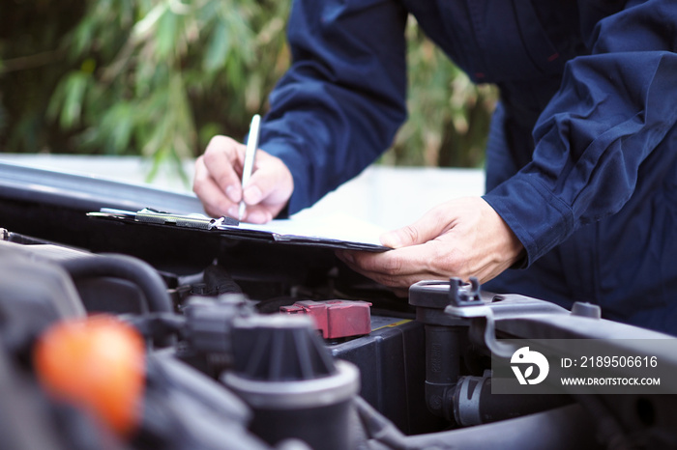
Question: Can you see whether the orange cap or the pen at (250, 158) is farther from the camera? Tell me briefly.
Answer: It would be the pen.

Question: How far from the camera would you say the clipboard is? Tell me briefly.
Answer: Around 757 mm.

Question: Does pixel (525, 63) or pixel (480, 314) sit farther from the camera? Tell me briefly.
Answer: The farther one is pixel (525, 63).

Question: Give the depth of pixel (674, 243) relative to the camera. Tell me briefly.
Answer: I'd estimate 1021 mm.

